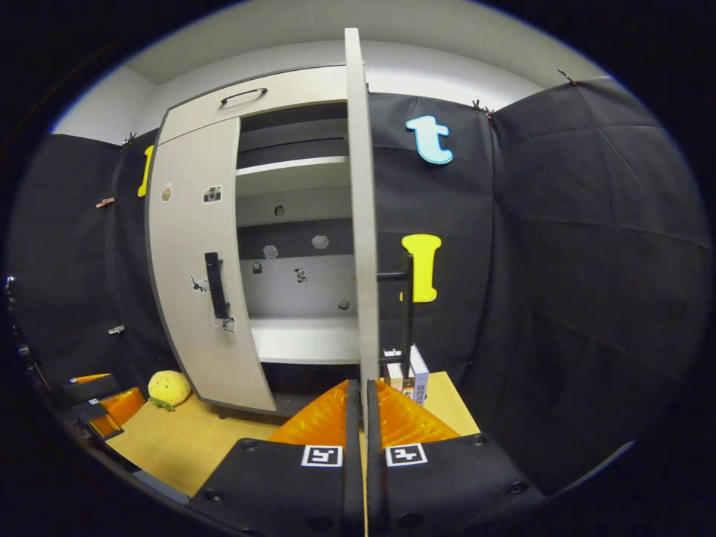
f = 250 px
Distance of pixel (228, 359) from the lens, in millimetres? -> Close to 475 millimetres.
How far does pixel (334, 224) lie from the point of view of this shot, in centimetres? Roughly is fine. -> Approximately 70 centimetres.
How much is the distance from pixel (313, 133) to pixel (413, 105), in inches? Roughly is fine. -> About 23 inches, straight-line.
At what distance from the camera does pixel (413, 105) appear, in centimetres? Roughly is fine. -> Roughly 82 centimetres.
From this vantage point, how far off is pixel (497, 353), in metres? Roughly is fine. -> I'd estimate 0.90 metres.
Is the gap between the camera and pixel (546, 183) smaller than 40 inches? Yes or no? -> yes
